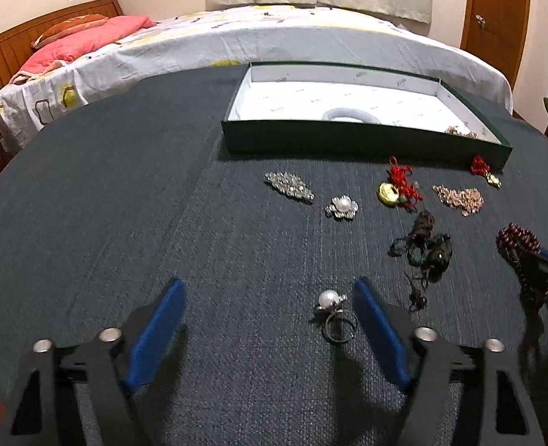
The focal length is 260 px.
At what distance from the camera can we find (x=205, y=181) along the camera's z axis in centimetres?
21.2

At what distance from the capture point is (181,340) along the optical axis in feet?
0.416

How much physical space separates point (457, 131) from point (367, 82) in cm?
16.2

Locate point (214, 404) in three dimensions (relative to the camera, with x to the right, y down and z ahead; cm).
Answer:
(-2.9, 9.0, 10.5)

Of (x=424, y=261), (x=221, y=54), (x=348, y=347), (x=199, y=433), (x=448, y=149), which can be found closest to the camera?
(x=199, y=433)

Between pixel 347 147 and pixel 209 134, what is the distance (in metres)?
0.143

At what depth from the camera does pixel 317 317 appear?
13.6 cm

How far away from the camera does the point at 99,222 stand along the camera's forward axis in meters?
0.185

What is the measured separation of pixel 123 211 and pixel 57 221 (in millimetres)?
82

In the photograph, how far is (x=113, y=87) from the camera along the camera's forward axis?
1.871 ft

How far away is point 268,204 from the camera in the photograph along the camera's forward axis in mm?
193

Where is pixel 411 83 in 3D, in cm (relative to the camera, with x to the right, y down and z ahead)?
(22.9, -22.7, 34.4)

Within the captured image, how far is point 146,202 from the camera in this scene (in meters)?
0.198

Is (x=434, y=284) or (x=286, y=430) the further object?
(x=434, y=284)

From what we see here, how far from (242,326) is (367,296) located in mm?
71

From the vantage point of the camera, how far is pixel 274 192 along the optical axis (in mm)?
201

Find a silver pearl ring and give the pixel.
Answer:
[335, 316]

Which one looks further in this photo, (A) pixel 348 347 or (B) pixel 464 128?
(B) pixel 464 128
